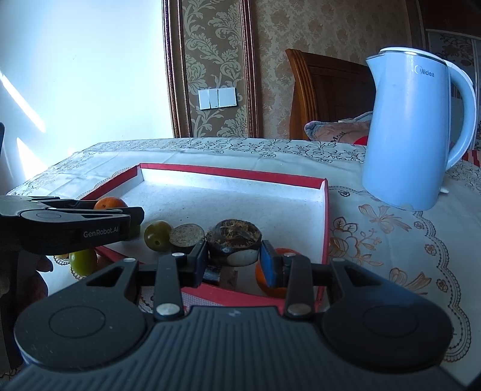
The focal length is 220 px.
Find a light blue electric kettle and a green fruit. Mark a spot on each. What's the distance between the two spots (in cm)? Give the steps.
Light blue electric kettle: pixel (418, 132), depth ≈ 22.2 cm
Green fruit: pixel (157, 235), depth ≈ 21.3 cm
Offset across the image ≈ 35.3 cm
Depth offset = 22.2 − 21.3 = 0.9 cm
Total distance = √(offset across the image² + depth offset²) = √(35.3² + 0.9²) = 35.3 cm
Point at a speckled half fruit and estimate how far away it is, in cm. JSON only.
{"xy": [187, 235], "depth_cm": 19.8}
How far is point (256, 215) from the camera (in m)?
0.274
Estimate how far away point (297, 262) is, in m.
0.086
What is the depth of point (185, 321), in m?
0.051
